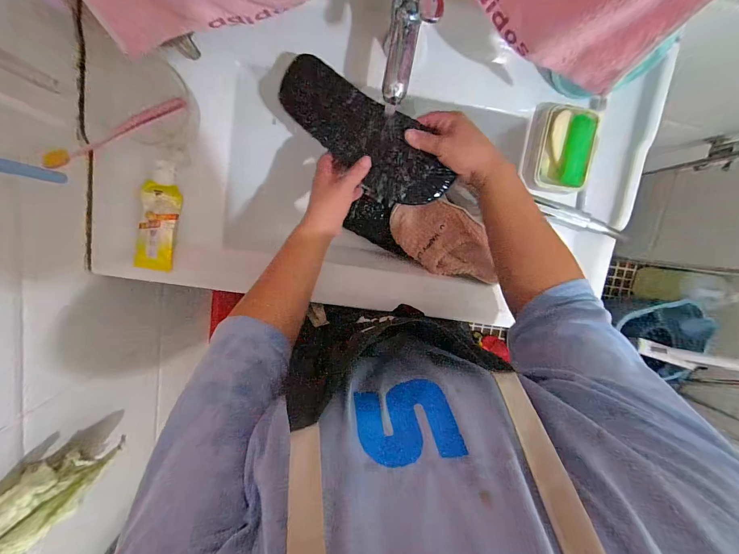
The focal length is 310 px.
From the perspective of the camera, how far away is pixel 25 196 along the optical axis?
0.360 meters

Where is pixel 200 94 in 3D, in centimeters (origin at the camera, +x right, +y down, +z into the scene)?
(-23.6, -25.4, 43.4)

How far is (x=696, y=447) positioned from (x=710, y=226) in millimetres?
1248

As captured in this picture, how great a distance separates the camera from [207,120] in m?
0.449

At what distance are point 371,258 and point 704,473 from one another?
0.487 metres

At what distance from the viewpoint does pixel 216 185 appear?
0.479 meters

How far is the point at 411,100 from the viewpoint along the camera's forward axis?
51.2cm

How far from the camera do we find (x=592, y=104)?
496 mm

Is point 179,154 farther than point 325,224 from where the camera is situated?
Yes

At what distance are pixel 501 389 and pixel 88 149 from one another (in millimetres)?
589

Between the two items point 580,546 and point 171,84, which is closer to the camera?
point 580,546

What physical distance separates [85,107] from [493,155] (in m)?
0.538

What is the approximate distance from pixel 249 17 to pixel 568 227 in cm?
52.7

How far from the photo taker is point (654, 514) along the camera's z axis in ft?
0.537

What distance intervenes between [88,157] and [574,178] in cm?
71.2

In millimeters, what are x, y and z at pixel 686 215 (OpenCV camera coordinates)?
(1086, -212, 1068)

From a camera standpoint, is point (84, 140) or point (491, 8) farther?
point (84, 140)

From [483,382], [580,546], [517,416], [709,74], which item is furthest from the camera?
[709,74]

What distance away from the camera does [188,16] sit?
0.345 m

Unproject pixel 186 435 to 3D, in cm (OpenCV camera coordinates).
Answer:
(-14.6, 12.7, 24.8)

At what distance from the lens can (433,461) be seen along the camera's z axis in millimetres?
210

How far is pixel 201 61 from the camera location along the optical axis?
1.373 feet

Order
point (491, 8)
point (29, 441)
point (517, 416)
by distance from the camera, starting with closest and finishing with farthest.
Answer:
1. point (517, 416)
2. point (491, 8)
3. point (29, 441)
